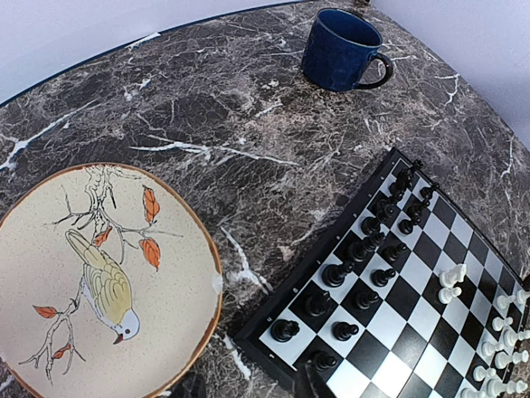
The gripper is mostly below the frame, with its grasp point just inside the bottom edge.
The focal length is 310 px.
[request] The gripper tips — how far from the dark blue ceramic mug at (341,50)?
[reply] 13.9 inches
